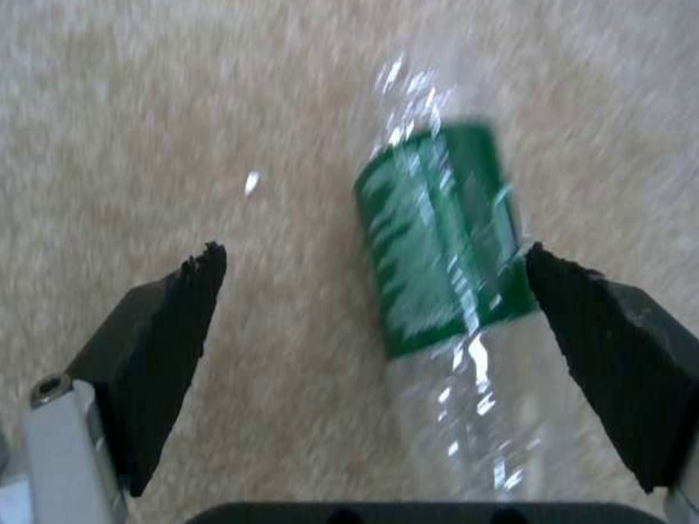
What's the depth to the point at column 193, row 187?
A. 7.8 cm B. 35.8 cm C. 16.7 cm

C

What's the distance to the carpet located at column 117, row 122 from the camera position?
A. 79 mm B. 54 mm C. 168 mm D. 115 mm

C

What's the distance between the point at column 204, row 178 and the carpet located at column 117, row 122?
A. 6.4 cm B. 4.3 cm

B

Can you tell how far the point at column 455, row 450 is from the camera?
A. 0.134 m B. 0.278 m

A

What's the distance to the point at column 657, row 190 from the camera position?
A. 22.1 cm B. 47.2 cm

A

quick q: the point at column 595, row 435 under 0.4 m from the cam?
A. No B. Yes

B

